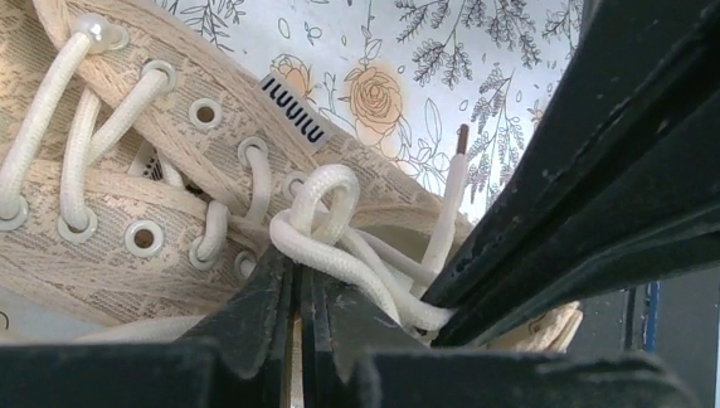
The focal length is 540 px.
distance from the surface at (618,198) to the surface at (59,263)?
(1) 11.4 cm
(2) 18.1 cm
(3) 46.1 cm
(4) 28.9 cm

1

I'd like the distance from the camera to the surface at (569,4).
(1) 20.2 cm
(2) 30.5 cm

2

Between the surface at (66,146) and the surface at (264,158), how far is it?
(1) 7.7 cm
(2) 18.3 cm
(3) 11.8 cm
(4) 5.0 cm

4

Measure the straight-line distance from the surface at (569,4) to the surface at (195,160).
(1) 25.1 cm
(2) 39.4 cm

1

